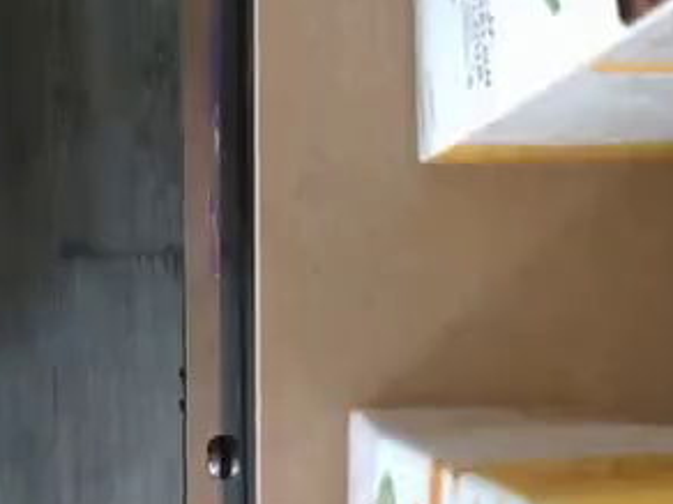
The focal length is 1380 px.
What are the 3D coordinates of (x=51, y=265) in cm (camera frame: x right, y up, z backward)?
(-19.8, -1.0, -95.9)

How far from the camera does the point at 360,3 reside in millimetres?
252

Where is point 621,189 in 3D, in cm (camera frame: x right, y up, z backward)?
(5.2, 1.1, -25.6)

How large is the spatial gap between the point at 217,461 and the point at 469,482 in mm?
159

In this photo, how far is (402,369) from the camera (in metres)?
0.250

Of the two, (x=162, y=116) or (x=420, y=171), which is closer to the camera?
(x=420, y=171)

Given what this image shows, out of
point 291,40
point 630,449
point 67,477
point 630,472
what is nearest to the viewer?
point 630,472

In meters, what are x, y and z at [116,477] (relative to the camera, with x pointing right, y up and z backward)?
(-0.152, -0.156, -0.955)

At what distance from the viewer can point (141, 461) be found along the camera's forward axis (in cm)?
95.8

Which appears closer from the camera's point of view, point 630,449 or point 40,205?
point 630,449

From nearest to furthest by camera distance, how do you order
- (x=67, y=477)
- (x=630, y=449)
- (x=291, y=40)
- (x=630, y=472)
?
(x=630, y=472) < (x=630, y=449) < (x=291, y=40) < (x=67, y=477)

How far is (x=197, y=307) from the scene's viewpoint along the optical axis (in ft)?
2.957

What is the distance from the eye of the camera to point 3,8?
0.965 meters

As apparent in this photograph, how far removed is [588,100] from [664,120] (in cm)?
2.8

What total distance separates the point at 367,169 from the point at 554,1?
3.67 inches

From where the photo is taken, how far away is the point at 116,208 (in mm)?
967

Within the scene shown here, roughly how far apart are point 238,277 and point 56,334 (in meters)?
0.705

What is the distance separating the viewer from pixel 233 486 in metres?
0.291

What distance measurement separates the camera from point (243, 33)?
0.272 m

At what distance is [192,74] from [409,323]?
685 millimetres

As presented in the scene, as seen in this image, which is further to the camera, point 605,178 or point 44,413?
point 44,413

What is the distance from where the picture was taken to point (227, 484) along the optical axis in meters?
0.302

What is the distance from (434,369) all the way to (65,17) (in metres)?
0.772
